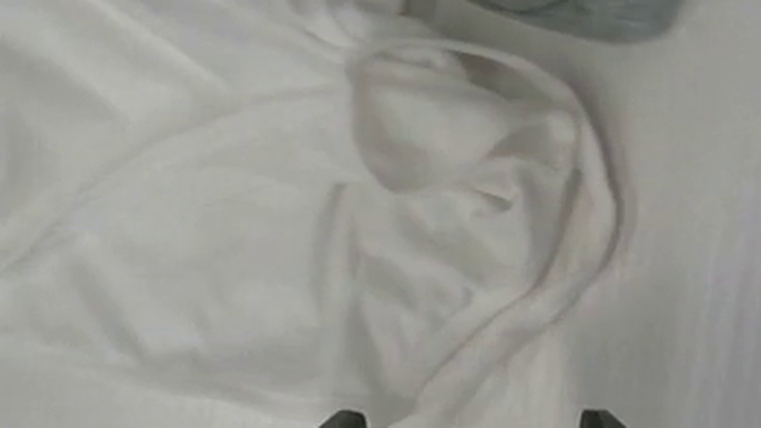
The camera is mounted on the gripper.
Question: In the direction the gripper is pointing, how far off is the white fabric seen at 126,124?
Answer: 139mm.

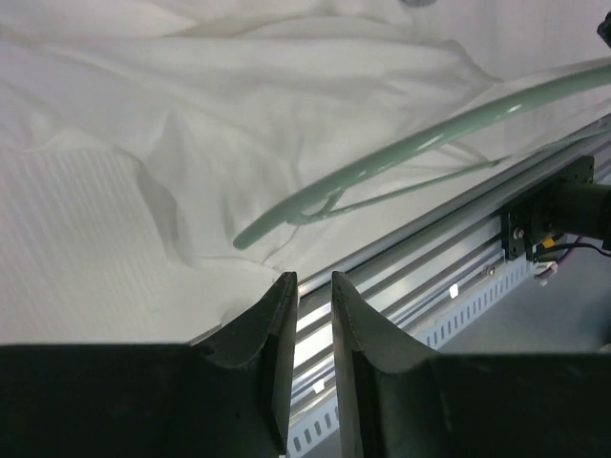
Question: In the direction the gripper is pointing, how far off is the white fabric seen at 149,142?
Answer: 84mm.

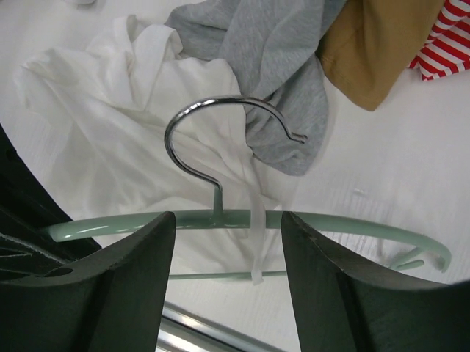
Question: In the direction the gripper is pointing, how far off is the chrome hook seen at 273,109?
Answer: 135mm.

